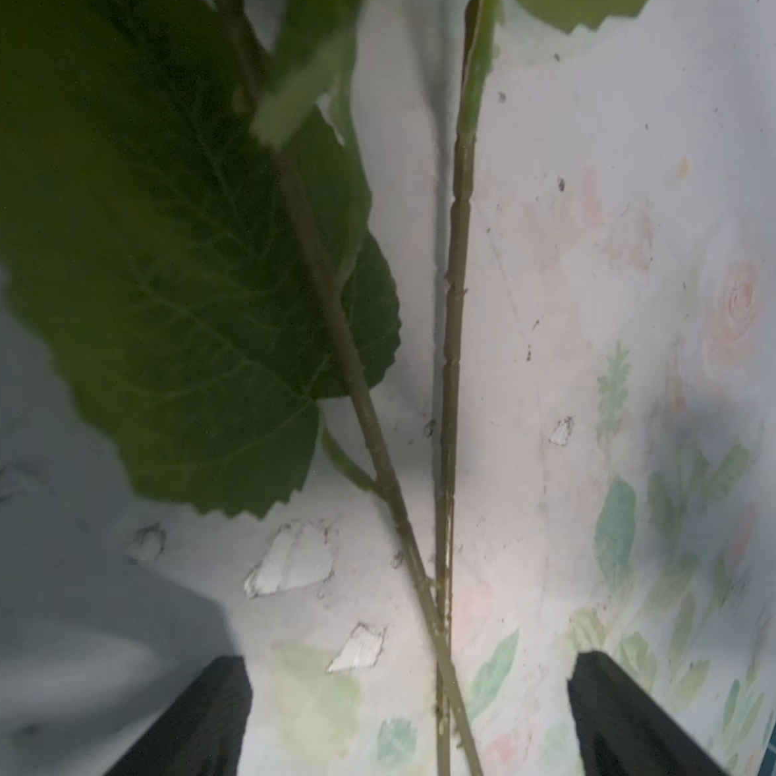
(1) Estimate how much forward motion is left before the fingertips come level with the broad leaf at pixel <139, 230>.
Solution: 1.4 cm
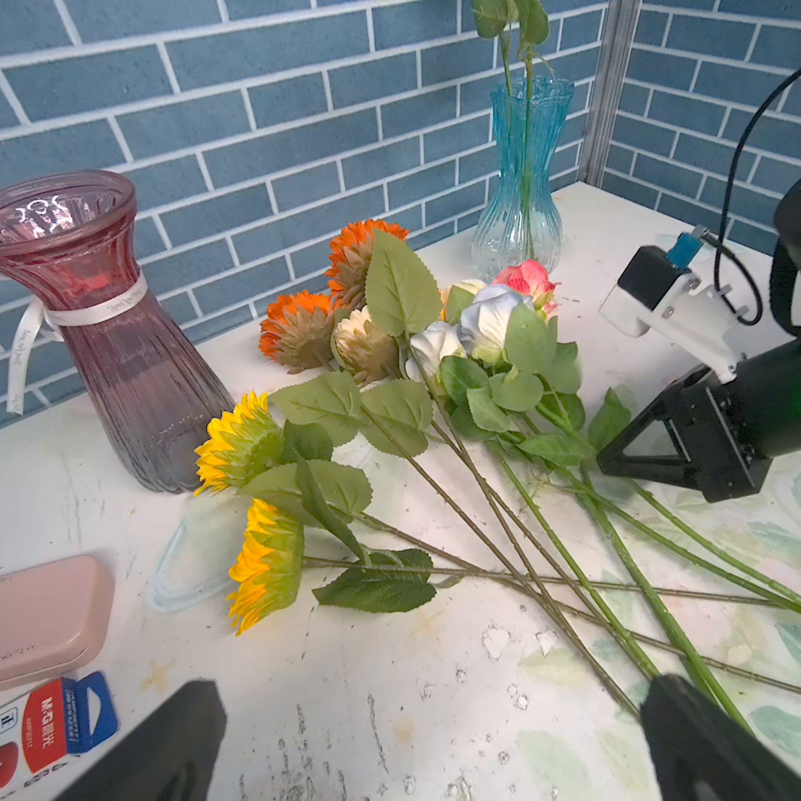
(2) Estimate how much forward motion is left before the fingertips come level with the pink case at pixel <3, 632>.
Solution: 14.4 cm
